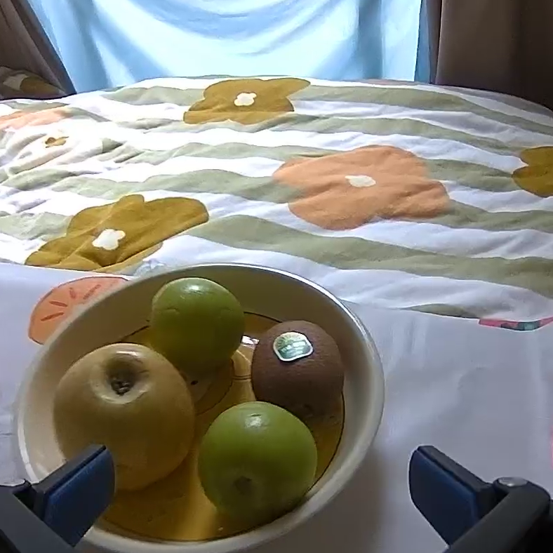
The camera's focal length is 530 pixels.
[request] How wide do my fingers need to spread to hold the green apple @ (257,456)? (Unit: centimeters)
[reply] roughly 5.1cm
[request] Need to know the nearer one: the flowered quilt @ (417,196) or the green apple @ (257,456).
[reply] the green apple
[request] Depth to the kiwi @ (304,380), please. (Unit: centimeters)
[reply] roughly 26.0cm
